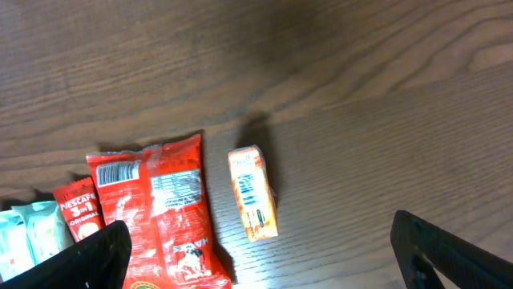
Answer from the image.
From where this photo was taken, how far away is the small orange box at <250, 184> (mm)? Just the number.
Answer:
207
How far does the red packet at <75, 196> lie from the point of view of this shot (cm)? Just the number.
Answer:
25.0
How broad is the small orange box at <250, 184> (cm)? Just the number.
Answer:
2.8
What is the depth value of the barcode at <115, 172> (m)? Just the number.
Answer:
0.237
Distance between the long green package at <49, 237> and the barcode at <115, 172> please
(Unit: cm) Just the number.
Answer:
8.9
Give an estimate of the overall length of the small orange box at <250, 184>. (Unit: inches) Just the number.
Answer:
3.0
